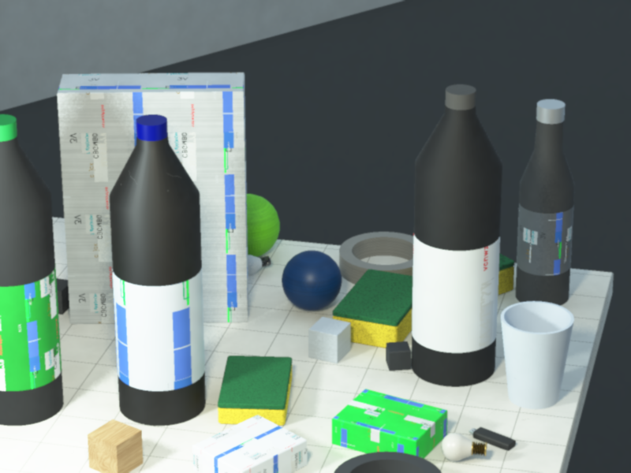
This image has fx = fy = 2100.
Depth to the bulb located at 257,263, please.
2.40 m.
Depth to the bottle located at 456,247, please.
2.10 m.
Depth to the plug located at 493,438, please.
2.06 m.
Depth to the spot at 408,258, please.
2.45 m.
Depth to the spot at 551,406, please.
2.13 m.
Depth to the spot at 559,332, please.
2.08 m.
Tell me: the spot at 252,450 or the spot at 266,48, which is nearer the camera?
The spot at 252,450.
